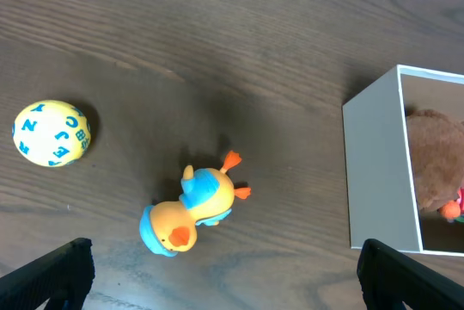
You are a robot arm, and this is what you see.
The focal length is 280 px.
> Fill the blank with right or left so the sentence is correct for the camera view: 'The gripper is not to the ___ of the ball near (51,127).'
left
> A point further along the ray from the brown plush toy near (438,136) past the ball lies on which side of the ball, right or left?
left
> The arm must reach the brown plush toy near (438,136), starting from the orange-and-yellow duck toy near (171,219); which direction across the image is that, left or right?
right
